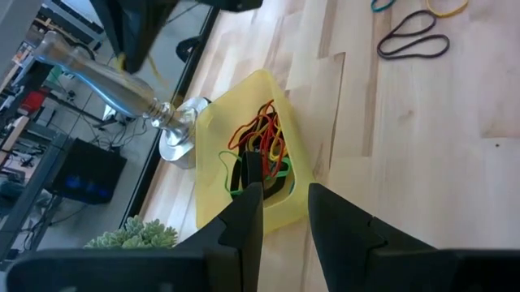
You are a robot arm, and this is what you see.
Input: Operator check: the bin at (291, 143) left or right of TCP?
Output: right
Input: Guess how far the bin at (291, 143) is from the lens. (Unit: inches)
Output: 10.5
